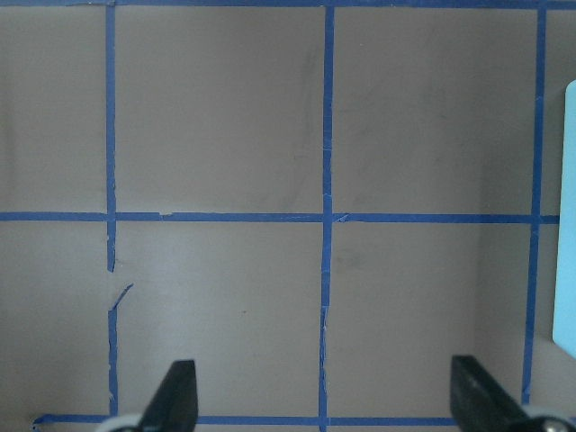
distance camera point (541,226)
Close to 47.5cm.
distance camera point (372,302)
Close to 48.1cm.
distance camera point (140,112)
Close to 46.8cm.
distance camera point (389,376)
Close to 48.7cm.
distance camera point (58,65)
Close to 46.4cm.
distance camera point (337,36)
Close to 46.2cm.
